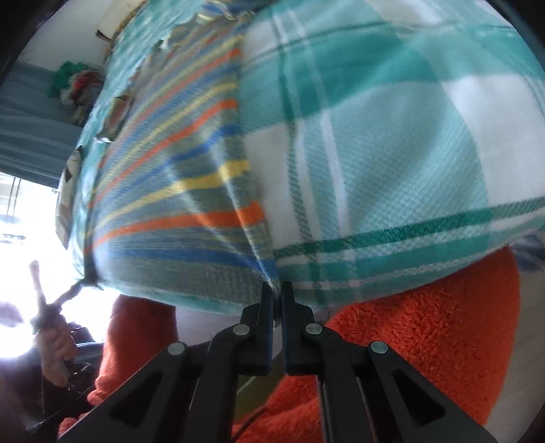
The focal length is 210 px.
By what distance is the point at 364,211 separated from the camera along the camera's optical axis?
0.317ft

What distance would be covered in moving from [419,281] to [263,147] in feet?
0.401

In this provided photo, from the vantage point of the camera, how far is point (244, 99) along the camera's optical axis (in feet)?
0.450

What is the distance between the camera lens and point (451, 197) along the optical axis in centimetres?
7.1

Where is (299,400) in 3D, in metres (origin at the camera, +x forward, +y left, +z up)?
(0.130, -0.019, -0.134)

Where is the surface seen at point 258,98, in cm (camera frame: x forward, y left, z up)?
(13.1, 1.2, 9.9)

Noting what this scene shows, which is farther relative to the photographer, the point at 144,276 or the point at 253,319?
the point at 144,276

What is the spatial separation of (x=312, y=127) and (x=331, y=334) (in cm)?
10.7

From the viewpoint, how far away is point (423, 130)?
0.077 metres

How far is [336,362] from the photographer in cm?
6.0

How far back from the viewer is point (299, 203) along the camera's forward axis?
0.369 feet

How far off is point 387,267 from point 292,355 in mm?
66

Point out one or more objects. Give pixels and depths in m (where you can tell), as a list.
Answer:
- sweater (177, 204): 0.155 m
- checked cover (391, 142): 0.086 m
- blue-grey curtain (30, 136)

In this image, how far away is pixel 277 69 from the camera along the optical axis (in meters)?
0.128

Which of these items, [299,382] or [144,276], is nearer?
[299,382]

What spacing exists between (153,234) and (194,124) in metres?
0.106

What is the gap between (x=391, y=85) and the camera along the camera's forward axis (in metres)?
0.086

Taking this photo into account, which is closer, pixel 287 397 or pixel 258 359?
pixel 258 359
